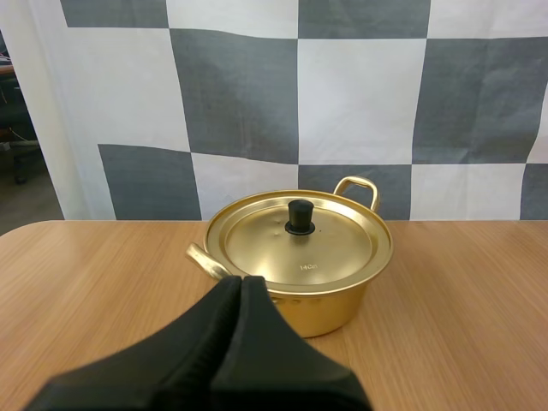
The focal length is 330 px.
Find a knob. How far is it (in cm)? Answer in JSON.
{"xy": [300, 224], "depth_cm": 29.7}
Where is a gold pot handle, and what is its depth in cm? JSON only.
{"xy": [348, 180], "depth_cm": 37.1}
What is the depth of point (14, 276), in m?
0.363
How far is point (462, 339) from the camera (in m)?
0.285
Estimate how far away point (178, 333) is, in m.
0.075
